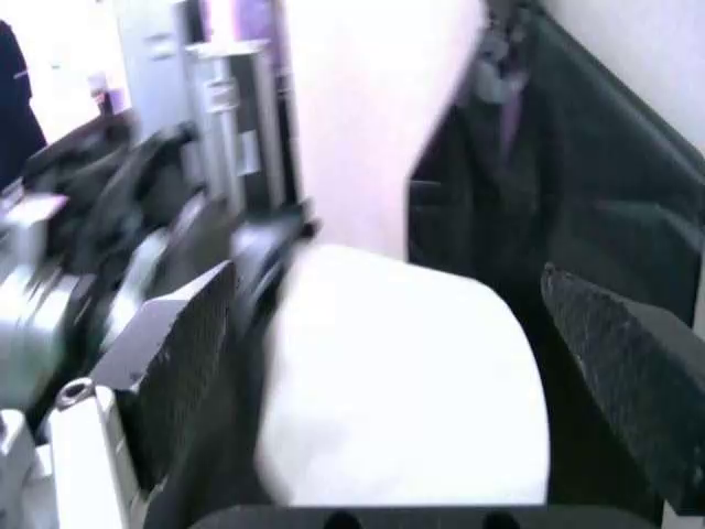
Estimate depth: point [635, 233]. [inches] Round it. 10 in
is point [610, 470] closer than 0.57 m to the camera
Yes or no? yes
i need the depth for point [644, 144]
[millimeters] 248 mm
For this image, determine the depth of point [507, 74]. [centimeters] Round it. 32 cm
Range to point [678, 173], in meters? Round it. 0.24 m
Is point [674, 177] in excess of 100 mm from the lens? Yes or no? yes
